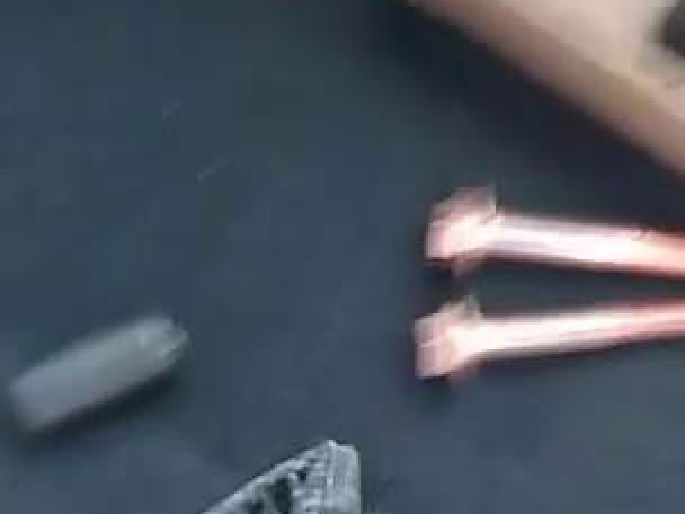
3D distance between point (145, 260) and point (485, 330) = 0.08m
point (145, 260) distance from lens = 0.25m
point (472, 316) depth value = 0.24m
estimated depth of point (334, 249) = 0.25m
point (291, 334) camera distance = 0.25m
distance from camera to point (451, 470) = 0.24m
